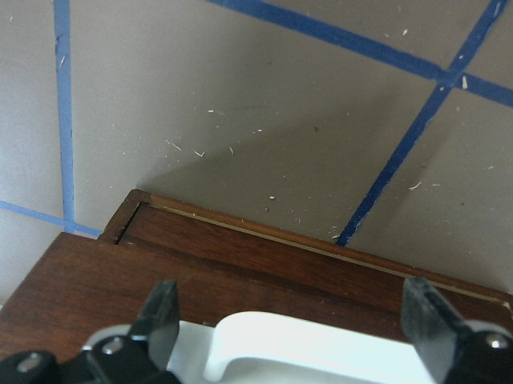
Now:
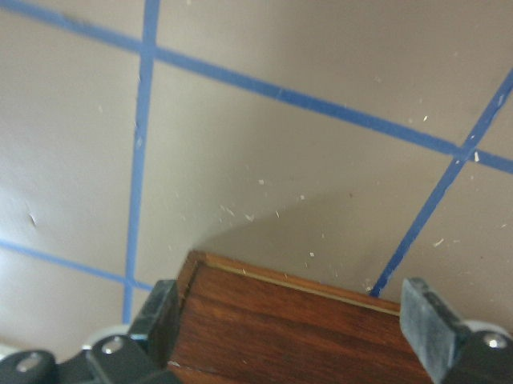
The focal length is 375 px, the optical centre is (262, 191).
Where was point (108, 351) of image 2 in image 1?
on the gripper
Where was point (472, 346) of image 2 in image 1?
on the gripper
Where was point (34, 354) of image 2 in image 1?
on the gripper
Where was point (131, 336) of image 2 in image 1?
on the gripper
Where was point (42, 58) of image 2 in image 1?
out of view
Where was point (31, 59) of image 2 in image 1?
out of view
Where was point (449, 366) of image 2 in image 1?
on the gripper
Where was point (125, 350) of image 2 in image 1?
on the gripper
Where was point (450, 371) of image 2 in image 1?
on the gripper
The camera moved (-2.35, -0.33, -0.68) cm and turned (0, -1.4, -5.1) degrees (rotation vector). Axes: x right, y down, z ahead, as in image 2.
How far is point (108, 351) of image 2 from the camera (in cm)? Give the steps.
In image 1: it moves with the camera, so can't triangulate
Estimated depth ≈ 9.4 cm
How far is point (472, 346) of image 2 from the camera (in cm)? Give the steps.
In image 1: it moves with the camera, so can't triangulate
Estimated depth ≈ 9.8 cm
